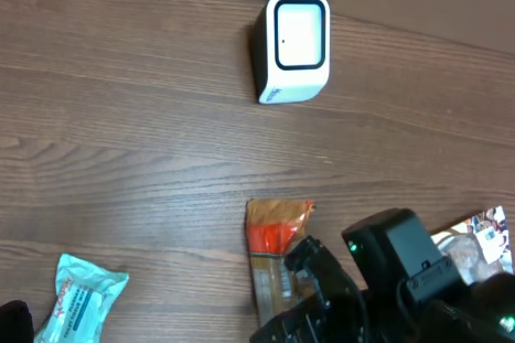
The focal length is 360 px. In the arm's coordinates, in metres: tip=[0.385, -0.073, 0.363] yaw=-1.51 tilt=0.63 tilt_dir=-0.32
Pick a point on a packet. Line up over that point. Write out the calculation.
Packet: at (89, 286)
Where the gripper would land: (137, 257)
Gap right in the image ≈ -0.053 m
Gap up in the image ≈ -0.033 m
Image right, in the arm's axes = (cos(yaw), sin(yaw)) = (cos(-1.51), sin(-1.51)) = (0.061, -0.998)
Image up, in the arm's axes = (-sin(yaw), cos(yaw)) = (0.998, 0.061)
Move = gap right × image right + gap up × image up = -0.053 × (0.061, -0.998) + (-0.033) × (0.998, 0.061) = (-0.036, 0.051) m
Goal = tip + move = (0.385, -0.073) + (-0.036, 0.051) = (0.349, -0.022) m
Length of the move = √((-0.036)² + 0.051²) = 0.062 m
Already lined up (within 0.02 m)? 0.062 ≥ 0.02, so no
